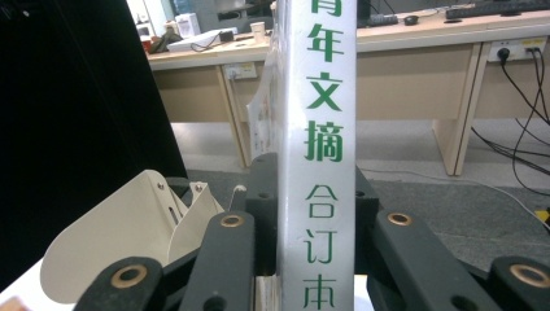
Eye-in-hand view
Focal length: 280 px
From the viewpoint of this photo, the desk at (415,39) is 117.8 centimeters away.
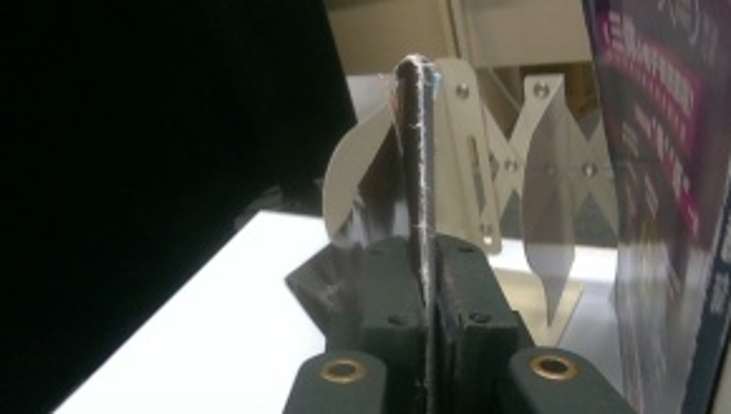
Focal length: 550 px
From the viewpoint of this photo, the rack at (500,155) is 37.5 centimeters away.
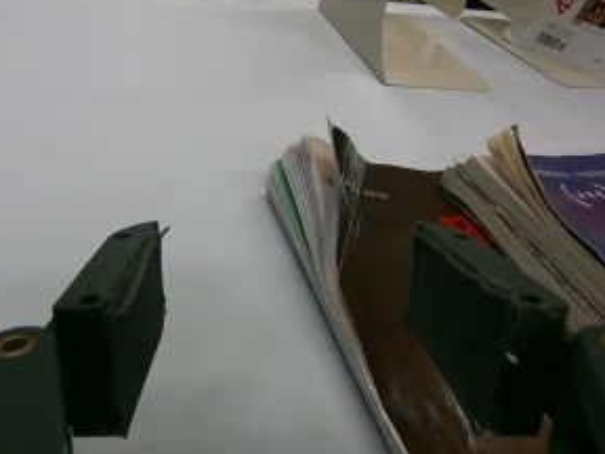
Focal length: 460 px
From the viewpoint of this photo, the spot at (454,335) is 8.9 centimeters away.
